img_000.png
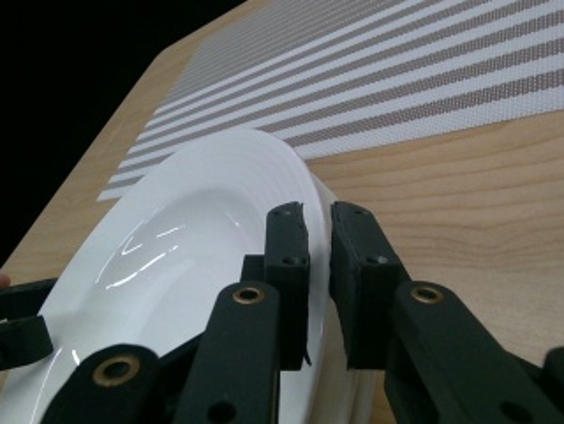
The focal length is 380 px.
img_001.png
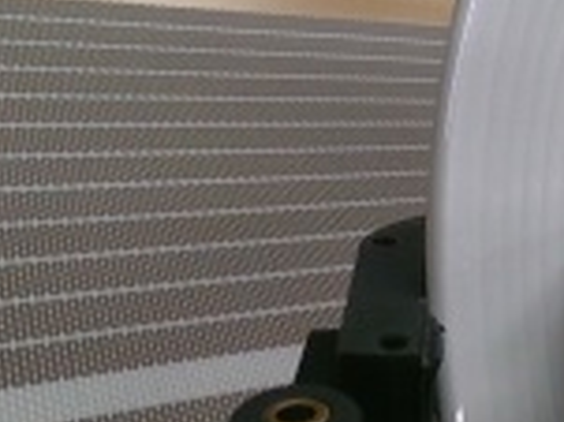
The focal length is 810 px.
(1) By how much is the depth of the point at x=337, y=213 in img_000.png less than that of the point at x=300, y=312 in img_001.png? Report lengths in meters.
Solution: 0.144m.
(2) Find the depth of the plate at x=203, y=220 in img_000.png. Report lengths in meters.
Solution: 0.206m.
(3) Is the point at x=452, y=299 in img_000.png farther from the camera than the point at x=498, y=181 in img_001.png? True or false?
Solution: False.
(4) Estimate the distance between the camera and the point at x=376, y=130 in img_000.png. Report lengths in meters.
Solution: 0.226m.
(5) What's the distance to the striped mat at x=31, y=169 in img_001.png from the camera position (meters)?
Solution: 0.254m.
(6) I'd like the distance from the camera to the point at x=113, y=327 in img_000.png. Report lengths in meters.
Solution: 0.217m.
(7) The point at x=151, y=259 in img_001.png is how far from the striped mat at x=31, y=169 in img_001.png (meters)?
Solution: 0.044m.
